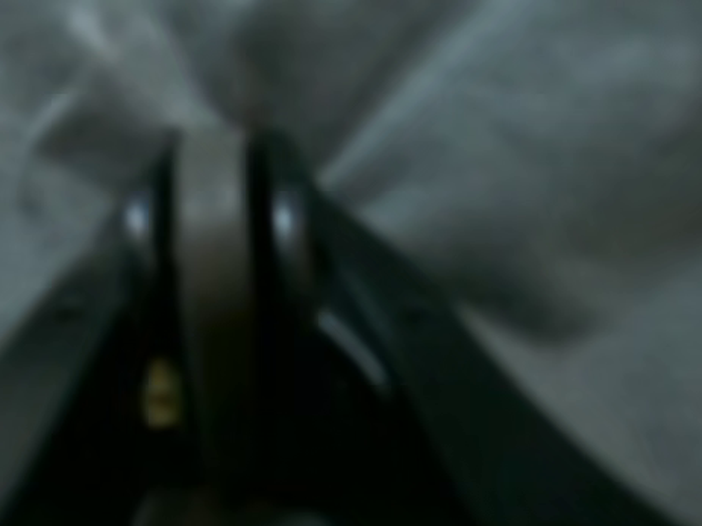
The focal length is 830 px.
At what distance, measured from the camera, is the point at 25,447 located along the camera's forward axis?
2.49 inches

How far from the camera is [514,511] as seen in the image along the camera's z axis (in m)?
0.062

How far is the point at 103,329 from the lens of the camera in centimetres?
8.0

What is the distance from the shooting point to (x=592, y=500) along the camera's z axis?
0.209 ft

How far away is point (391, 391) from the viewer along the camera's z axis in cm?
7.8

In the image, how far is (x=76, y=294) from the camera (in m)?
0.085

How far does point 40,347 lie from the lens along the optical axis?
77mm

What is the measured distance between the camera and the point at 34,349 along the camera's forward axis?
7.6 centimetres

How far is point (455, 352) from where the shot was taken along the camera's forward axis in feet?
0.262
